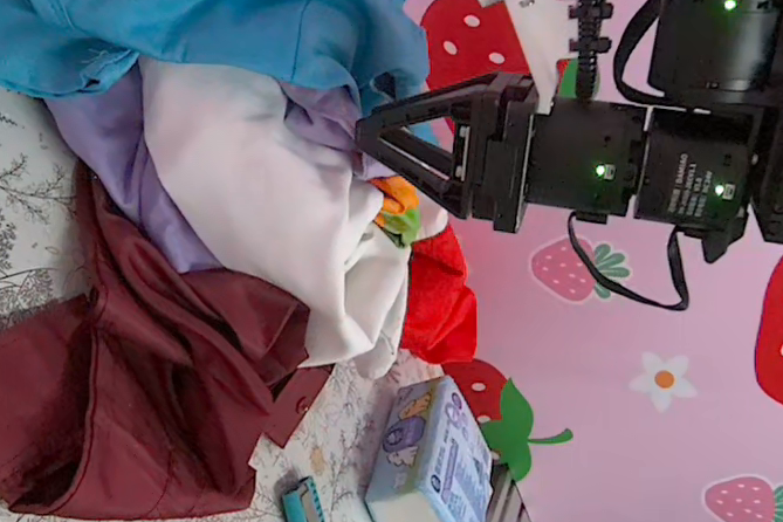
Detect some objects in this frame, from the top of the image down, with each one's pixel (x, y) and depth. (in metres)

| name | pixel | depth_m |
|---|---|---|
| purple cloth | [104, 129] | 0.448 |
| white cloth | [295, 212] | 0.425 |

